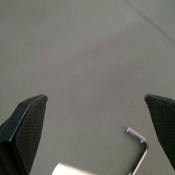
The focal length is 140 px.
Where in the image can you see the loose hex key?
[145,148]

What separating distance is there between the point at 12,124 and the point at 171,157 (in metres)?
0.080

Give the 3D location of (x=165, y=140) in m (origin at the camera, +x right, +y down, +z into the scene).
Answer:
(0.042, 0.029, 0.081)

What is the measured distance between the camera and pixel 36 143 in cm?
7.7

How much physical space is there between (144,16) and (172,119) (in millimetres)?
185

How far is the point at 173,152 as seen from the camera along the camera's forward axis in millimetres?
75

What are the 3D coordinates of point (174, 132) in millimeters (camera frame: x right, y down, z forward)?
(43, 22, 74)

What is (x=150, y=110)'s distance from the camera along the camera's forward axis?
0.100 m

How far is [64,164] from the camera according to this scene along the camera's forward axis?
0.140m

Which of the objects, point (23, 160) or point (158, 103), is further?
point (158, 103)

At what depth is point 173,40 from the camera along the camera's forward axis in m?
0.194

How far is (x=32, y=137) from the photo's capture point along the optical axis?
0.236 ft

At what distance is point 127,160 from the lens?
0.480 feet

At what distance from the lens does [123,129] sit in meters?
0.153

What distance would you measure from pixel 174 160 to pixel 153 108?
0.032 meters
